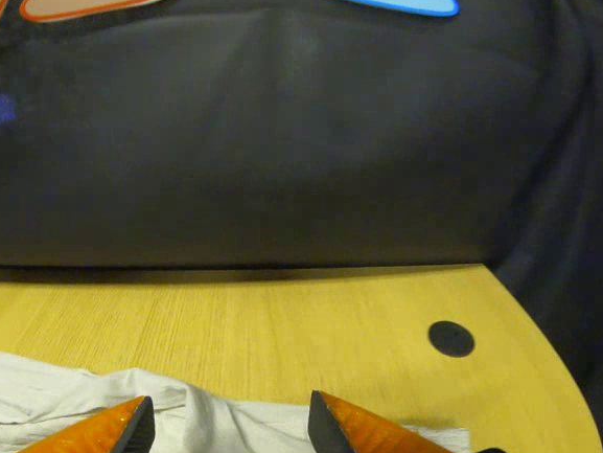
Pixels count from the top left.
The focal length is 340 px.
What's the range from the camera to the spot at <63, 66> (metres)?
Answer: 0.204 metres
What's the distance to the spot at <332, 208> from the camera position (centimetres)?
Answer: 32.9 centimetres
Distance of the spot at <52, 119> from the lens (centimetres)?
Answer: 22.3 centimetres
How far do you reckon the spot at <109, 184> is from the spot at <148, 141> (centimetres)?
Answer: 6.0 centimetres
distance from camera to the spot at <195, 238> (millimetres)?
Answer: 318 millimetres
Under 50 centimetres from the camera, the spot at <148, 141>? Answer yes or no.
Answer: yes
